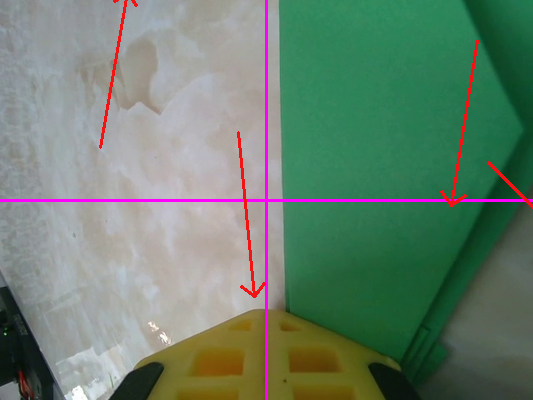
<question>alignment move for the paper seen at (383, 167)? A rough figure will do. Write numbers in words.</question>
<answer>Right: twenty-two millimetres, then up: fifty-one millimetres.</answer>
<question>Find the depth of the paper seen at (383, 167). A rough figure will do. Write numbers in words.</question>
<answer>Sixty-three millimetres.</answer>
